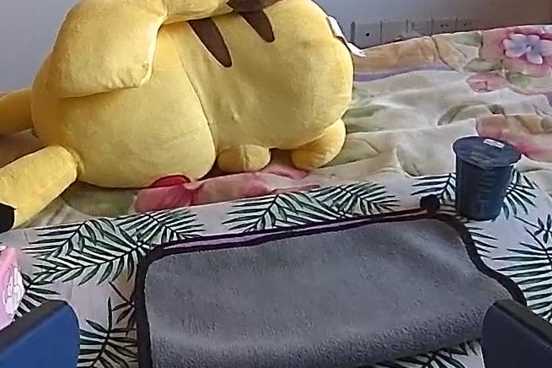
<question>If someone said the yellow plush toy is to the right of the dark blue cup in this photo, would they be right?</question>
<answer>No.</answer>
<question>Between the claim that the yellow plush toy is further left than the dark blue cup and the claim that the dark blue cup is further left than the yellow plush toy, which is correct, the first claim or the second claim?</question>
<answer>The first claim.</answer>
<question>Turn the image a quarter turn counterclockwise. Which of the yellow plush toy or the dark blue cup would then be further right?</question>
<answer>The dark blue cup.</answer>
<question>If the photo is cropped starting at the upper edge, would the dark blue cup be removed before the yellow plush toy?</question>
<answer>No.</answer>
